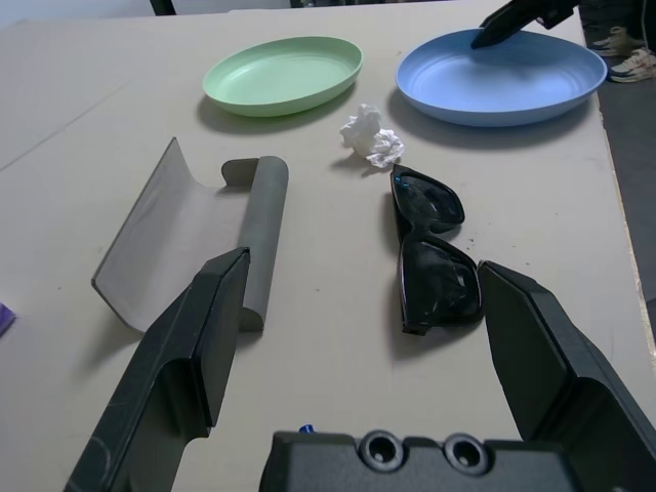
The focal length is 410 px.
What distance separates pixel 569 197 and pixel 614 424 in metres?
0.271

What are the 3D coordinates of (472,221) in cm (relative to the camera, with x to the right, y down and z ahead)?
(10.7, -2.0, 29.4)

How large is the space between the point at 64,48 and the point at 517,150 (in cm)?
80.7

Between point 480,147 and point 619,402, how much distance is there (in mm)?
323

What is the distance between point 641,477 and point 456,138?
34.6 cm

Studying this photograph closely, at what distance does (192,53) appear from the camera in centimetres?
62.5

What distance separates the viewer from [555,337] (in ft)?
0.277

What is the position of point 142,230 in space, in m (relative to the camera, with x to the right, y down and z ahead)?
(-0.124, -0.013, 0.273)

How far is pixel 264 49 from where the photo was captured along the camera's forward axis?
543mm

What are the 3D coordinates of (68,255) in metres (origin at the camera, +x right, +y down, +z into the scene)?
(-0.210, 0.005, 0.328)

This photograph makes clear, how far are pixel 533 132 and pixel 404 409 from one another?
0.287m

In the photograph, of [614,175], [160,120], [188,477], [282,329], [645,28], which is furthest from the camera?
[645,28]

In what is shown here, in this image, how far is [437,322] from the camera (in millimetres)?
226

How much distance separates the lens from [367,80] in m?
0.485

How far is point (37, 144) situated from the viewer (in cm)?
48.1

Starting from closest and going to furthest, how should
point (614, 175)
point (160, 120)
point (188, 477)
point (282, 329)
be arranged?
point (188, 477)
point (282, 329)
point (614, 175)
point (160, 120)

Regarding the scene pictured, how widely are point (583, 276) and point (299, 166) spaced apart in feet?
0.798

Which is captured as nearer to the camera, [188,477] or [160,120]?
[188,477]

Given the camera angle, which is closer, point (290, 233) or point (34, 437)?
point (34, 437)

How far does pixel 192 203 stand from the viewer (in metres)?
0.342

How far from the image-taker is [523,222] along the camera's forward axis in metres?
0.286

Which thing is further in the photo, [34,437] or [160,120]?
[160,120]

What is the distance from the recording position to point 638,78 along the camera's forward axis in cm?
180.1
